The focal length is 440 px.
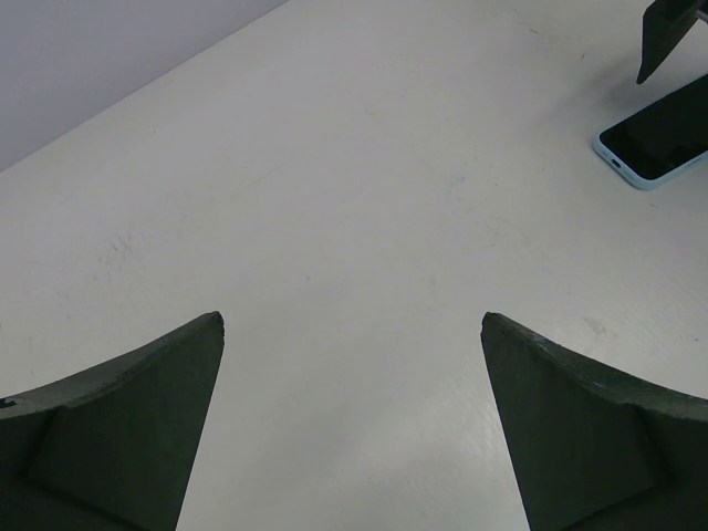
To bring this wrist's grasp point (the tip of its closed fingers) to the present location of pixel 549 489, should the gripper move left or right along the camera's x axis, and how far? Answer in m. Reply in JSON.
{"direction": "right", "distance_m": 0.046}

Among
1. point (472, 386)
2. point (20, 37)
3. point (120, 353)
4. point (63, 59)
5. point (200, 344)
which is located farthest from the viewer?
point (63, 59)

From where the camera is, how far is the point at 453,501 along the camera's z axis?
32.1 cm

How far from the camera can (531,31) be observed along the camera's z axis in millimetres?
503

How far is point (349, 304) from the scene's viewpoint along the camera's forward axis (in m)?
0.403

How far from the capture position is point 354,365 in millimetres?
378

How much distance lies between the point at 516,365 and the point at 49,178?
631 mm

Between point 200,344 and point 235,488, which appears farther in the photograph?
point 235,488

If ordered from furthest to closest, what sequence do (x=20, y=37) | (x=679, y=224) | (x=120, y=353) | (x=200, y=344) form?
(x=20, y=37) > (x=120, y=353) > (x=679, y=224) > (x=200, y=344)

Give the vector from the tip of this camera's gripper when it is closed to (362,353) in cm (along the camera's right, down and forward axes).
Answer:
(0.7, 5.4, 23.2)

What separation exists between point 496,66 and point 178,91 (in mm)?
404

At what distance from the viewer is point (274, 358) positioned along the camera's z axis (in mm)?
394

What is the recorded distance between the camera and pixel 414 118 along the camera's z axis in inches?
18.92

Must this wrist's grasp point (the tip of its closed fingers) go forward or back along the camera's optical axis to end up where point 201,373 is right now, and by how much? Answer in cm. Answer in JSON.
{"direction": "back", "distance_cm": 2.1}

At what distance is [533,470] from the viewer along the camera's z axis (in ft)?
0.351

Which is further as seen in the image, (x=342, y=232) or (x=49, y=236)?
(x=49, y=236)

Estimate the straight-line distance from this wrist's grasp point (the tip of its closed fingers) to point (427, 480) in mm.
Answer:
237

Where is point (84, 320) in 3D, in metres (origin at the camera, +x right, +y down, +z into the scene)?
(-0.285, 0.050, 0.450)

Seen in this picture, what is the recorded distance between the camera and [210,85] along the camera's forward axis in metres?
0.567

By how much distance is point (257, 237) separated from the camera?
1.487ft

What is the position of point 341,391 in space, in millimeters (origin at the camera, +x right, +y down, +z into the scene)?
(-13, 101, 371)

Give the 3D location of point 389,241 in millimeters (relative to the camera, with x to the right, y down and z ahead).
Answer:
(32, -30, 422)

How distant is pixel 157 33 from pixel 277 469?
0.539 m

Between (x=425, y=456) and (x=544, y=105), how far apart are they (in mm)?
371

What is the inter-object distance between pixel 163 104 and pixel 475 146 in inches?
16.01

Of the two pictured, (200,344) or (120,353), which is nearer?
(200,344)

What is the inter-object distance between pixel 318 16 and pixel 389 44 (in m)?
0.125
